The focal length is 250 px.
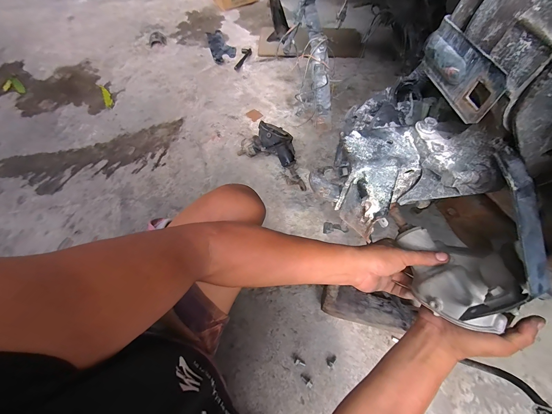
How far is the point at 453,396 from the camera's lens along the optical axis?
2.055ft

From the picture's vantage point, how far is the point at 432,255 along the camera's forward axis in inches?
14.28

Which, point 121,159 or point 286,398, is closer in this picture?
point 286,398

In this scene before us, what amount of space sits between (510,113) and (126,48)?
1.593 meters

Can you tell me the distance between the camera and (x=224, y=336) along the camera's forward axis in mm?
668

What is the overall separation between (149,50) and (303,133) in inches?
36.42

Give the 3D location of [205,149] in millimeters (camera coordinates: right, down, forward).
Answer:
(-259, -209, 924)

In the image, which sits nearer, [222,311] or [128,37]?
[222,311]

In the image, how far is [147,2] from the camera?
1409 mm

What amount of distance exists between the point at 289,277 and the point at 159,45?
55.46 inches

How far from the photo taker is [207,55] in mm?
1228

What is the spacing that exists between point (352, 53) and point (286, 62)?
0.414 meters

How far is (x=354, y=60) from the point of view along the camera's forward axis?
3.954 feet

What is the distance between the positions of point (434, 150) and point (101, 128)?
1.141m

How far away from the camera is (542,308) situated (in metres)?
0.703

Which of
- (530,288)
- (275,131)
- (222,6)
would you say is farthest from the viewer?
(222,6)

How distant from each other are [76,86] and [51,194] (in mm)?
539

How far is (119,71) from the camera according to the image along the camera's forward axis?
1150 millimetres

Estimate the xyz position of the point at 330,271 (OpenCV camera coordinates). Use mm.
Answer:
(78, 93, 362)

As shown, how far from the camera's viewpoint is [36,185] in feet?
2.832

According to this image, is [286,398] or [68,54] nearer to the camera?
[286,398]

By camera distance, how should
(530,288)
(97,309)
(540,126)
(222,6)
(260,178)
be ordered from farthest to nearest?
(222,6), (260,178), (530,288), (540,126), (97,309)

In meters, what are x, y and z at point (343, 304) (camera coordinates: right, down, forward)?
(0.173, 0.251, 0.652)
